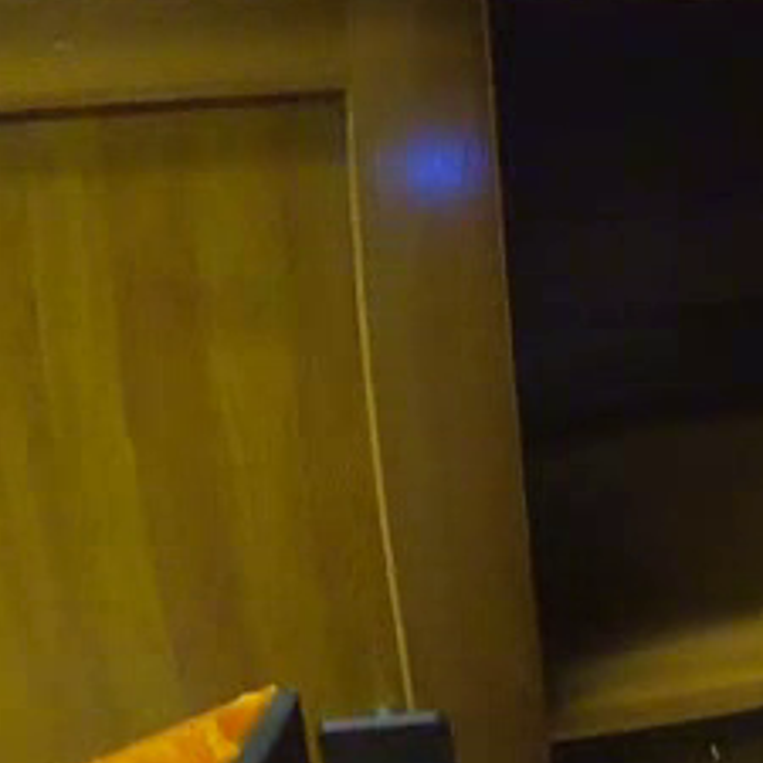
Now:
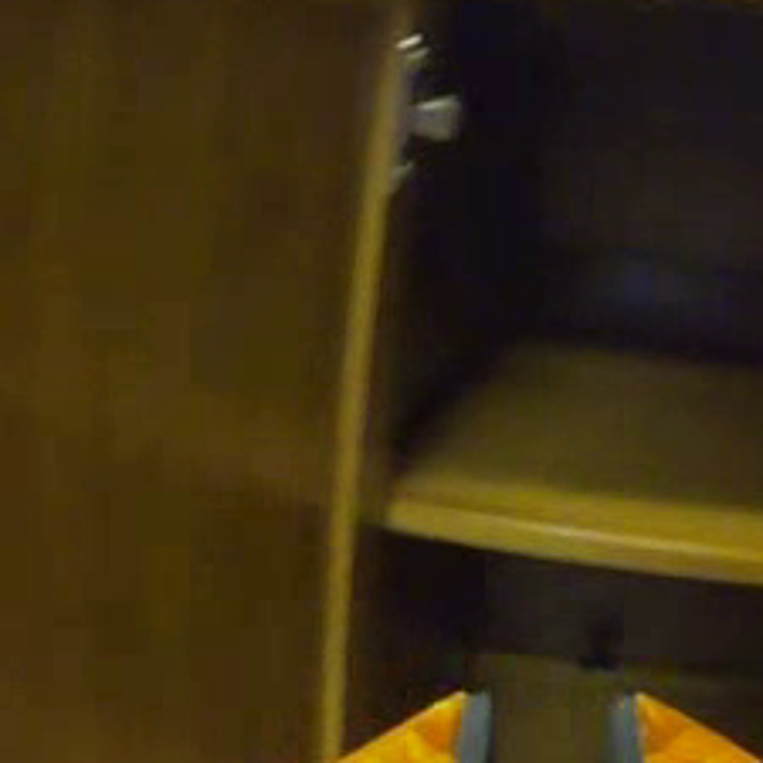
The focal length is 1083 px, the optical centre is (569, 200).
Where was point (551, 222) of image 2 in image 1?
out of view
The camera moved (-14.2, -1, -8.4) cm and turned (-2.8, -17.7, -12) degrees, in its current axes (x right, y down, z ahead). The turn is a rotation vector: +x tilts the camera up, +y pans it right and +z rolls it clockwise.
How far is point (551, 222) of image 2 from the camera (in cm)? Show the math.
Match in image 1: out of view, so can't triangulate
Depth ≈ 66.4 cm
